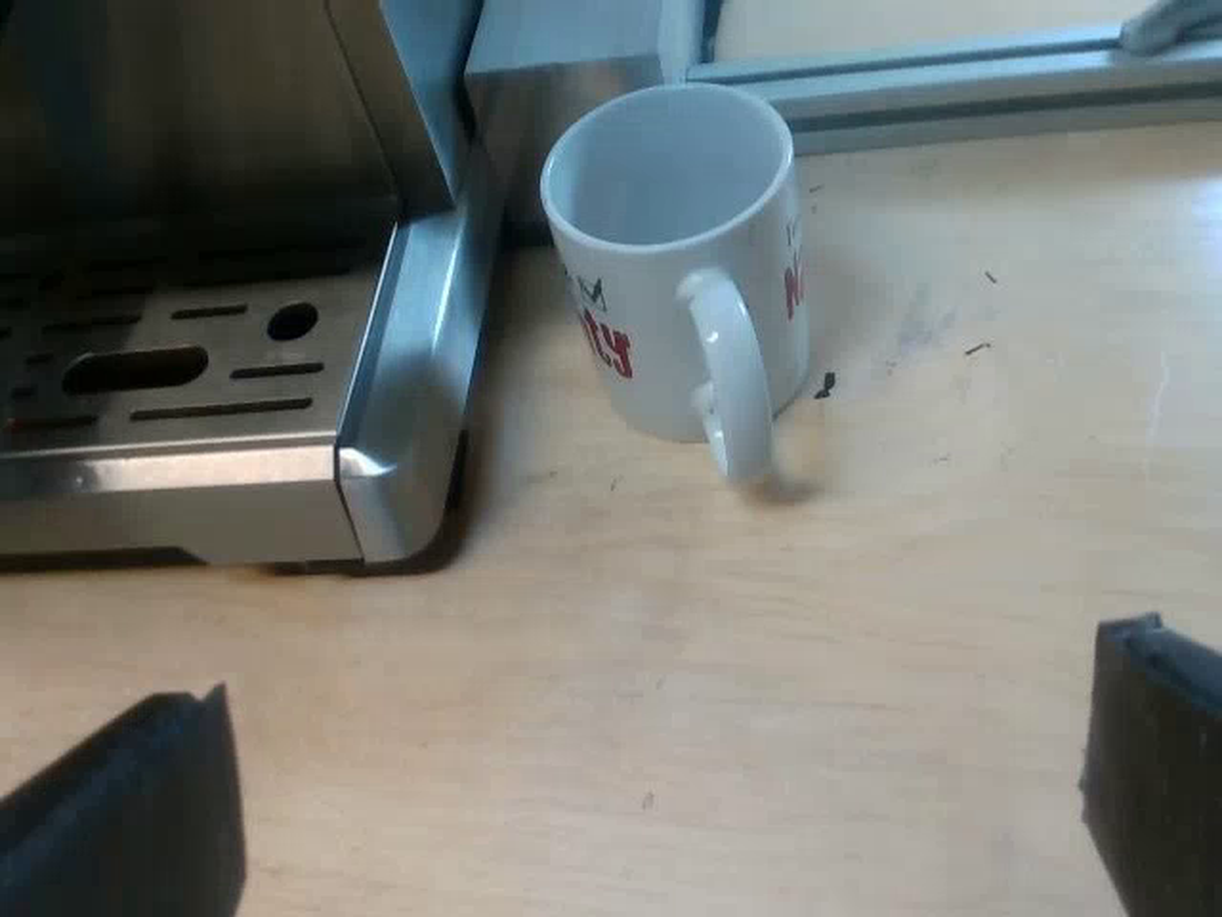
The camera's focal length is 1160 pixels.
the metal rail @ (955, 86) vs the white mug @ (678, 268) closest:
The white mug
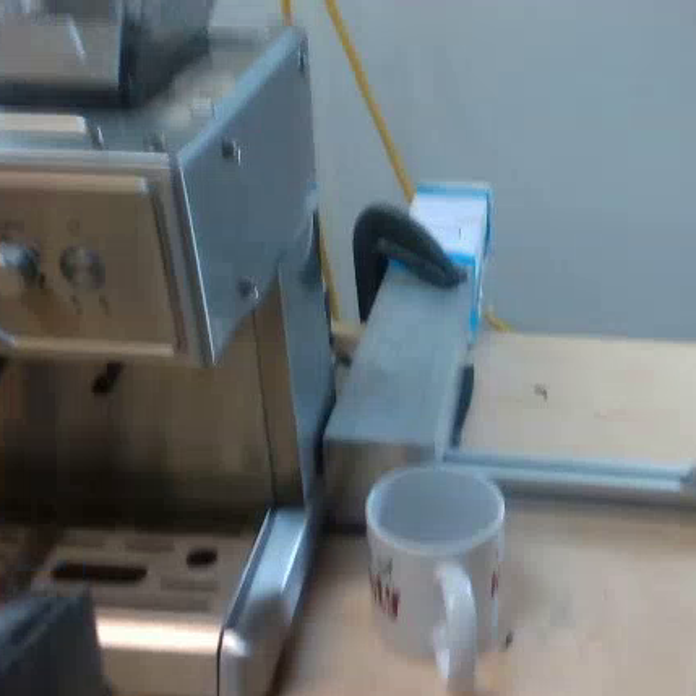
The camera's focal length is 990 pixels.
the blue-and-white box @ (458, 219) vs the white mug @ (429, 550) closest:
The white mug
